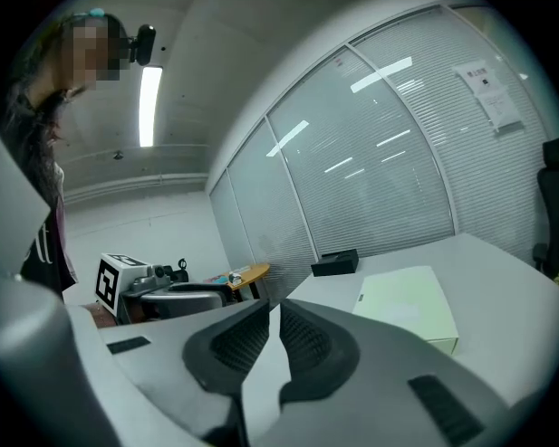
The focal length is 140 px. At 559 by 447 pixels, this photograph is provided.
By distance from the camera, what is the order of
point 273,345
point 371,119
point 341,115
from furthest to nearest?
point 341,115 → point 371,119 → point 273,345

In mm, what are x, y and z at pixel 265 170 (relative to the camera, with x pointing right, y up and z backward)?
(-159, 589, -1460)

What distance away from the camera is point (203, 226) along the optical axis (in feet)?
8.404

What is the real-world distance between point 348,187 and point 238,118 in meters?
1.732

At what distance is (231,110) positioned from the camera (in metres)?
1.682

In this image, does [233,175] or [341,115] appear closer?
[341,115]

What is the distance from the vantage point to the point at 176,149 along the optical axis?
2.267 m

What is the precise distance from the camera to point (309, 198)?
1.157 metres

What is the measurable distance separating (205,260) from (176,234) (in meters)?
0.752

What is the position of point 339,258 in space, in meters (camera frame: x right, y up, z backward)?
(0.343, -0.198, -0.733)

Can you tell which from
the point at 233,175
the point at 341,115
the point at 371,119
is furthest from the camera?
the point at 233,175

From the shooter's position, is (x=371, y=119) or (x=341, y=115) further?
(x=341, y=115)

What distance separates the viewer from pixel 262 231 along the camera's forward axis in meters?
1.669

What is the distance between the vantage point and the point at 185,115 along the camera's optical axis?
1742 millimetres

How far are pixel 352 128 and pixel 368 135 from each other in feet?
0.407

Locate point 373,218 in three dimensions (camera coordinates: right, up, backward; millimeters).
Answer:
(639, 38, -826)

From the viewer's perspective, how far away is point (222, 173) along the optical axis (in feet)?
6.922

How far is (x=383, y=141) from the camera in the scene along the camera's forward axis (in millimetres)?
680

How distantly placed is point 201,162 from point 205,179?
55.5cm

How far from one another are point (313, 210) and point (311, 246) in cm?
33.2

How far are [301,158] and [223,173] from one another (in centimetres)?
151.6

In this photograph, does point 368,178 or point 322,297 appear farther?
point 368,178

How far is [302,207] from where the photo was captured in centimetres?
122.4
